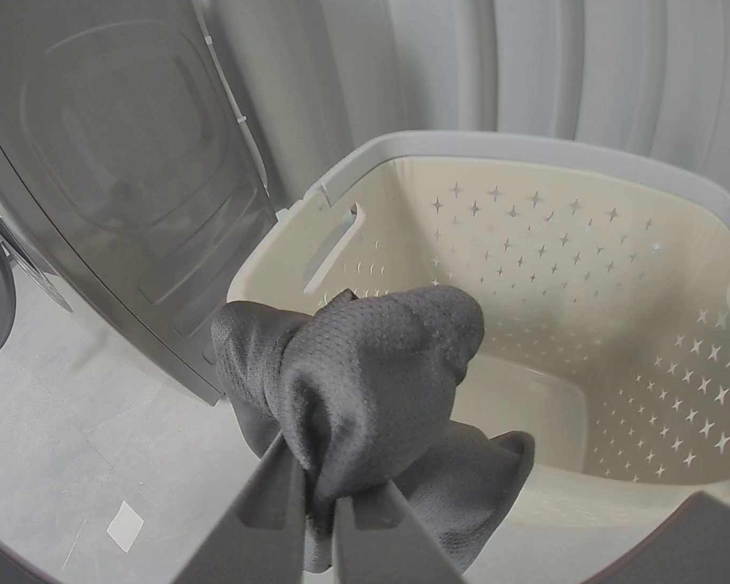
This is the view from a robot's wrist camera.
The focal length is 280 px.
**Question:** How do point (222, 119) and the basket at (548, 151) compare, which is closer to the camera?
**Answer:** The basket at (548, 151)

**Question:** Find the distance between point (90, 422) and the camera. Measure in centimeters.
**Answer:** 44.0 cm

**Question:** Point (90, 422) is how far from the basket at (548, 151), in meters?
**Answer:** 0.983 m

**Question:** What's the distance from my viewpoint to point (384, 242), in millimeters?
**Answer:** 324 mm

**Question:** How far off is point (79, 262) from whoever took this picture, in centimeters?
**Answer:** 20.3 cm

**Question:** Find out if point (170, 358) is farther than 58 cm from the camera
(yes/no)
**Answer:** No

